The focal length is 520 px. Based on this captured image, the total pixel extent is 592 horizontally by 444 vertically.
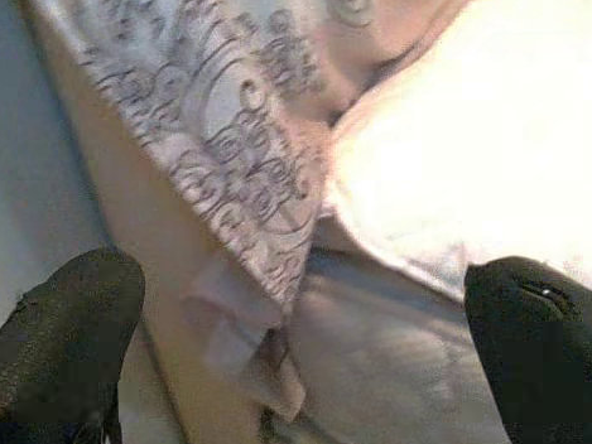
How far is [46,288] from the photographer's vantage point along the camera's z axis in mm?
78

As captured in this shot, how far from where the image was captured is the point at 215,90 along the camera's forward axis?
322mm

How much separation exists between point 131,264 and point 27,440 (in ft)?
0.133

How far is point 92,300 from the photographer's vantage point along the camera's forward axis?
0.076 metres

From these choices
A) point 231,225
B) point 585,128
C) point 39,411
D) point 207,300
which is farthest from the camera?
point 585,128

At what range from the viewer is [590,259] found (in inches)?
14.53

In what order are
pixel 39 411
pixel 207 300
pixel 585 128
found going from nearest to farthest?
pixel 39 411 < pixel 207 300 < pixel 585 128

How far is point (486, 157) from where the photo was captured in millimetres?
451

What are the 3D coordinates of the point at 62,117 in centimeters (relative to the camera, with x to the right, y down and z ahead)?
(-19.8, -8.8, 43.2)

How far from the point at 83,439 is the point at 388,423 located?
0.432 metres

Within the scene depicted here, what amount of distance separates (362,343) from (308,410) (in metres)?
0.138

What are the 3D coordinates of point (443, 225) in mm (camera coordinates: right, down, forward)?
(110, 3, 397)

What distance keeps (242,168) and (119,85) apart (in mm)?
93

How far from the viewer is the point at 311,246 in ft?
1.387

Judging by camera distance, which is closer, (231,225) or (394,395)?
(231,225)

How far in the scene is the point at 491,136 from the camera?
1.556ft

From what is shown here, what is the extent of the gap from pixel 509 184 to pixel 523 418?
0.370 m

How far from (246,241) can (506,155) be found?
24.5cm

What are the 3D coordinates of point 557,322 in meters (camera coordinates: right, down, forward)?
(0.037, 0.014, 0.075)

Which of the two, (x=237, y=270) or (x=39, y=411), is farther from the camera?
(x=237, y=270)

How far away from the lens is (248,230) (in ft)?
1.136

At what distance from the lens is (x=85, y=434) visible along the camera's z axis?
0.072 m

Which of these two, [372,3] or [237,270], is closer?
[237,270]
